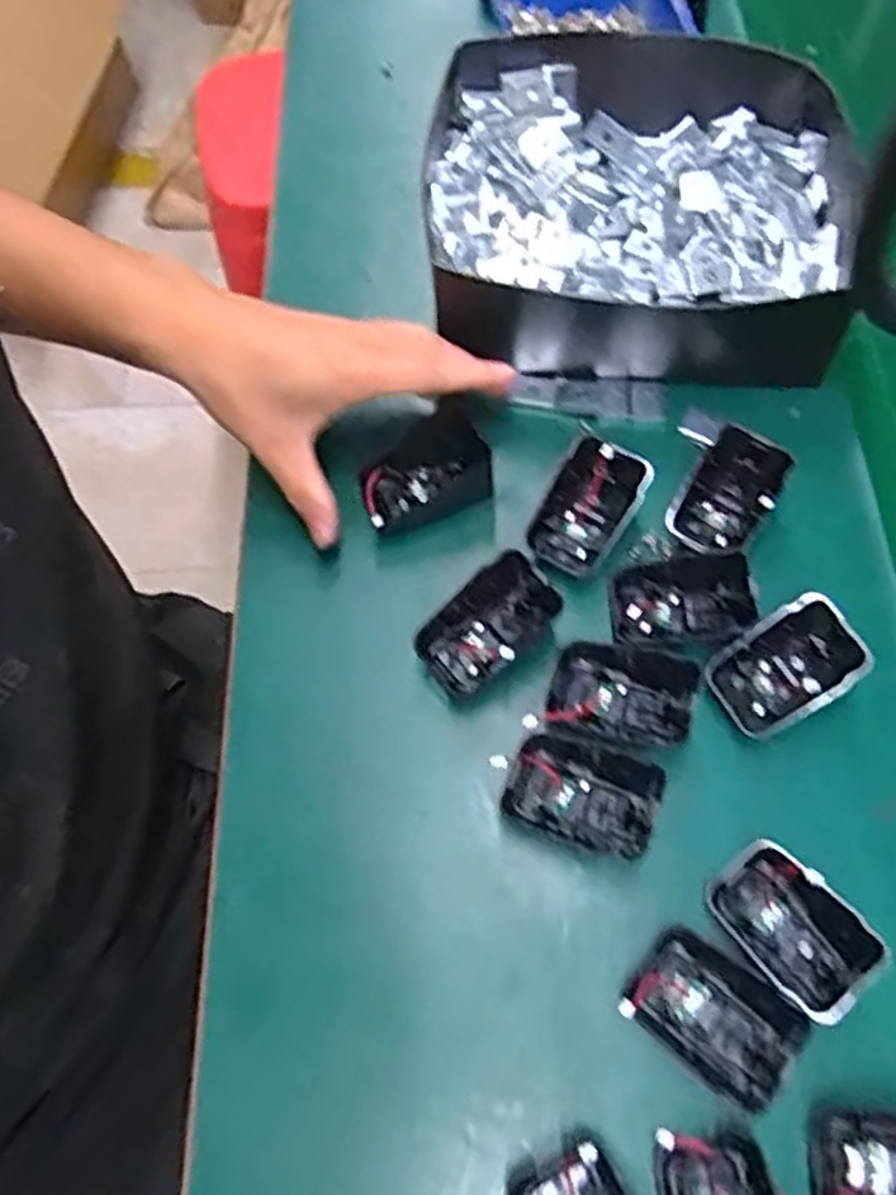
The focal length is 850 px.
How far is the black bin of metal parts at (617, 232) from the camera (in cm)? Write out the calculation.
Opposite edges: (423, 210), (858, 210)
True size ≈ 26.4 cm
Size in pixels = 858 − 423 = 435 px
Depth = focal length × true size ÷ size in pixels = 850 × 26.4 ÷ 435 = 51.6 cm
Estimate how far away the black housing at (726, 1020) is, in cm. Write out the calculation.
Opposite edges: (640, 962), (786, 1071)
True size ≈ 7.4 cm
Size in pixels = √((786 − 640)² + (1071 − 962)²) = 182 px
Depth = focal length × true size ÷ size in pixels = 850 × 7.4 ÷ 182 = 34.6 cm
